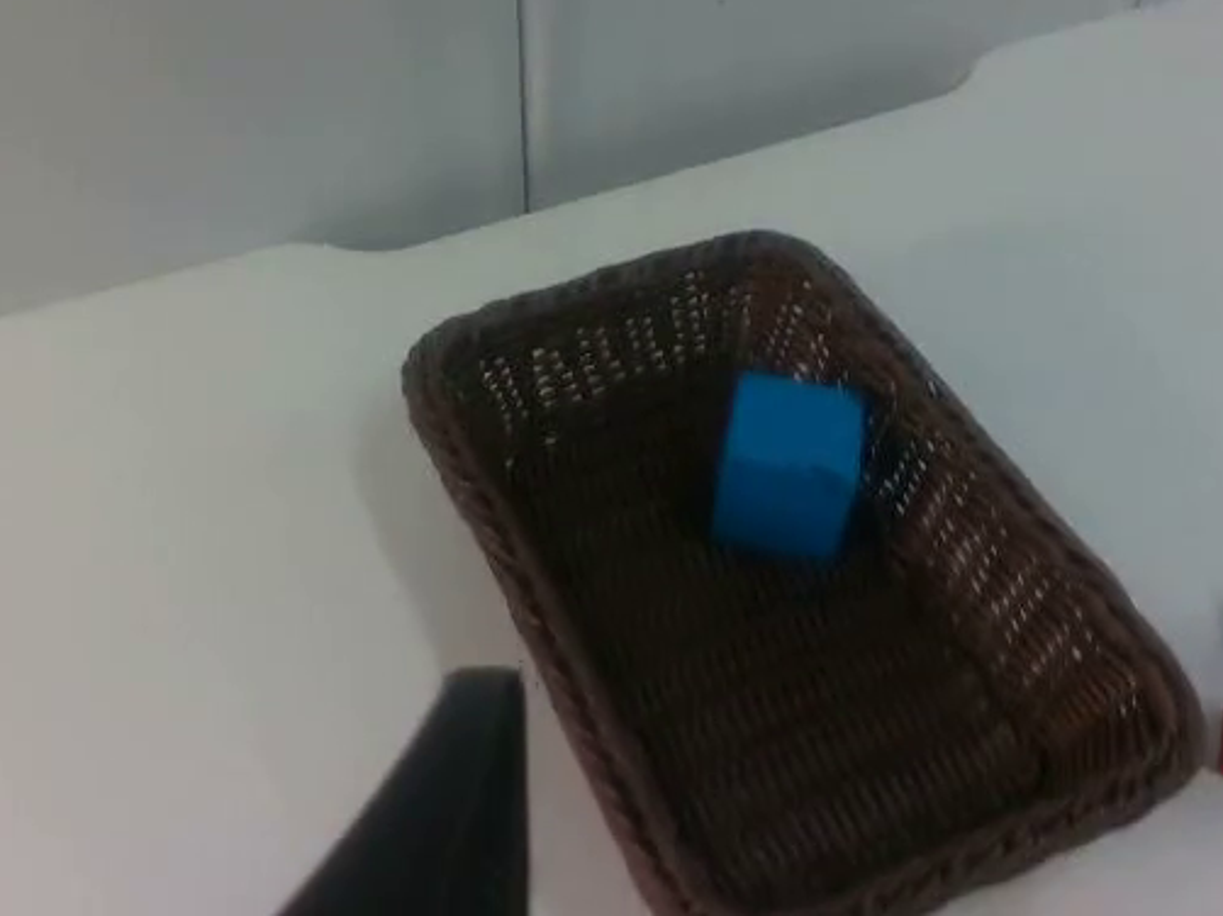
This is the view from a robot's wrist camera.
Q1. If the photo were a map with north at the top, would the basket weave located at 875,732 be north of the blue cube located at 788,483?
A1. No

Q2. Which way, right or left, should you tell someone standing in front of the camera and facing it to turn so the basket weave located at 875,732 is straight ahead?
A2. Left

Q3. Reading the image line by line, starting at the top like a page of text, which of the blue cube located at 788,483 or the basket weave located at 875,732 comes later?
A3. The basket weave

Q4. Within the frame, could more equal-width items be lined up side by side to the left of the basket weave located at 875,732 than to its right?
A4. Yes

